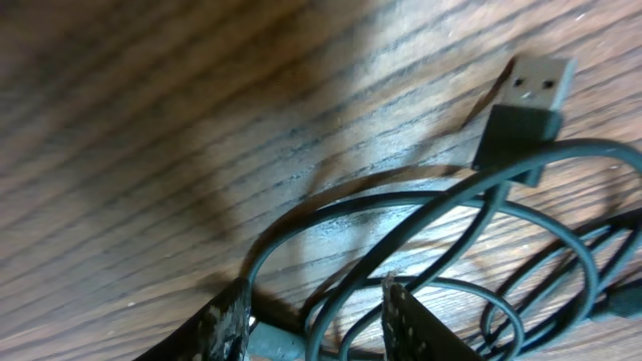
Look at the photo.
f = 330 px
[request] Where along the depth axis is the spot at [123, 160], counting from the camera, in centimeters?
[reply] 8.7 centimeters.
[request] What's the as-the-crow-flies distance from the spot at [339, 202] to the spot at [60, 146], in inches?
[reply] I get 3.0 inches.
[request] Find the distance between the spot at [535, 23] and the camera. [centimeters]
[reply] Somewhere near 7.8 centimeters.
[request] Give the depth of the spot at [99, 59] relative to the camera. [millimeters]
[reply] 72 millimeters from the camera.
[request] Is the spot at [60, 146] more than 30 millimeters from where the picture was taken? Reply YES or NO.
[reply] YES
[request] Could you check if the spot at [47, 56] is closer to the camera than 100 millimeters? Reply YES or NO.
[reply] YES
